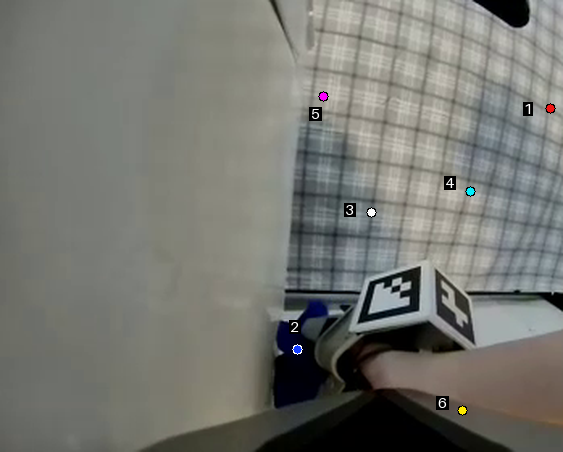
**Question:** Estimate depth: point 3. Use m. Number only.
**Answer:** 0.492

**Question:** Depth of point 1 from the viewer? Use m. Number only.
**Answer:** 0.366

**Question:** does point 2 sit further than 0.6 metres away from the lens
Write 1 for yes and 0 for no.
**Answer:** 0

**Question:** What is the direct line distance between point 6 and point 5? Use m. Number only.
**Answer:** 0.511

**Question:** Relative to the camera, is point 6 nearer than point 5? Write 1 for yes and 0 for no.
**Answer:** 1

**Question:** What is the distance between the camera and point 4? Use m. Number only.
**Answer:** 0.452

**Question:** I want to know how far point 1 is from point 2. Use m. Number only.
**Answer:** 0.806

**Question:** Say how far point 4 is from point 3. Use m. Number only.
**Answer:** 0.245

